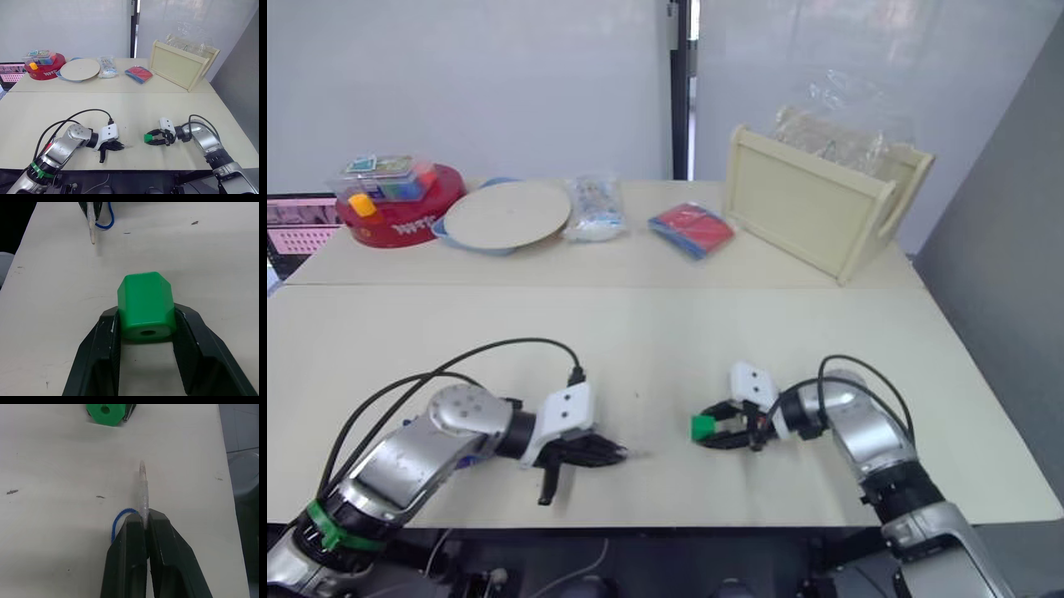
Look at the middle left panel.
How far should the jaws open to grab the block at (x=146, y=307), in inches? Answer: It's about 1.1 inches across.
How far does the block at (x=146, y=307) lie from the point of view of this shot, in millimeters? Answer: Its depth is about 76 millimeters.
